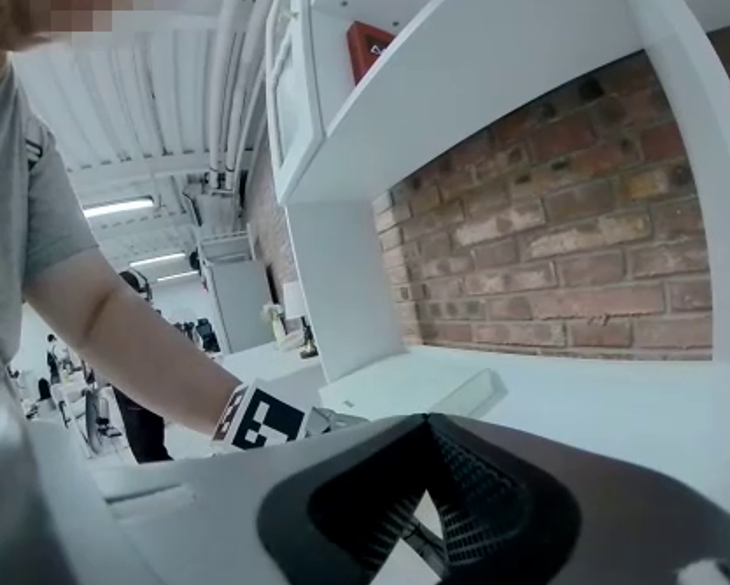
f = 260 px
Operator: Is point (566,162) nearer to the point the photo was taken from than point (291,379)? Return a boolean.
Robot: true
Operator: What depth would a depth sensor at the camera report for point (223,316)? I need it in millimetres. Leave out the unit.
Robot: 2360
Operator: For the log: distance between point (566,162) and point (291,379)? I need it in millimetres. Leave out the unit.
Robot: 1196
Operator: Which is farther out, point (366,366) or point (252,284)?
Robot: point (252,284)
